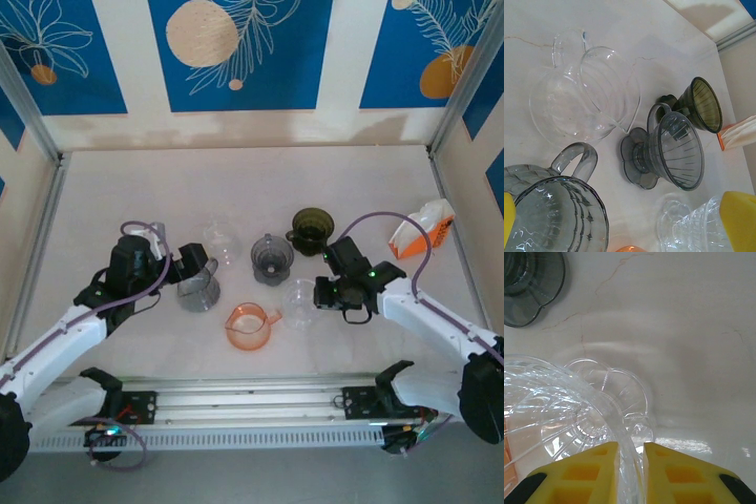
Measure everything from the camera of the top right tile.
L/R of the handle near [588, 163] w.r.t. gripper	Left
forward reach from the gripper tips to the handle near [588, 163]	7.0 centimeters
